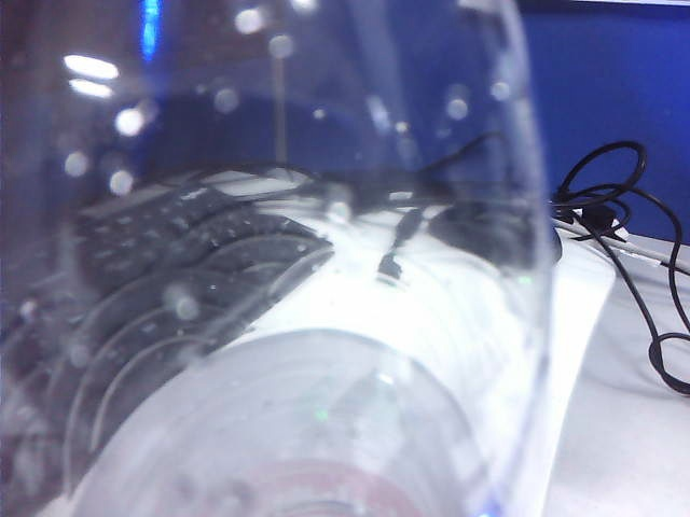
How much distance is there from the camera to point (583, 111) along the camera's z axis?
0.526 metres

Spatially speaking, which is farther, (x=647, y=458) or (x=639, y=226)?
(x=639, y=226)

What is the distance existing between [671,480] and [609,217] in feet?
0.879

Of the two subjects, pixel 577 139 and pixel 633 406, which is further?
pixel 577 139

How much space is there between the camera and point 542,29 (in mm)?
509

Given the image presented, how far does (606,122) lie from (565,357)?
33.6cm

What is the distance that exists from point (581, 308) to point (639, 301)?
8.3 centimetres

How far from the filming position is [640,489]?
0.984ft

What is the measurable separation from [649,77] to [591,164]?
0.324 feet

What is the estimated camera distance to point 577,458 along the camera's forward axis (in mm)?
316

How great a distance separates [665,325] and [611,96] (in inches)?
9.48

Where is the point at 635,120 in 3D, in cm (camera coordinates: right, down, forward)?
(29.2, -14.5, 51.0)

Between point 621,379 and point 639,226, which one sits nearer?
point 621,379

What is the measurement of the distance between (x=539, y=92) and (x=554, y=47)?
0.045 metres

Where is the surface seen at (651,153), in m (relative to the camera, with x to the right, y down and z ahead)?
(0.313, -0.112, 0.517)

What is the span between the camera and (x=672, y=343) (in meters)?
0.415

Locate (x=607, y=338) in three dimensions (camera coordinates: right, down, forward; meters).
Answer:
(0.218, 0.068, 0.423)

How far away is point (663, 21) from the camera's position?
1.527 ft

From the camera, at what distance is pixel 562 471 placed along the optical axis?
30.7 centimetres

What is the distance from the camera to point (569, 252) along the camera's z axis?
408mm

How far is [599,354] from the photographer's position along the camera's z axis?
15.93 inches
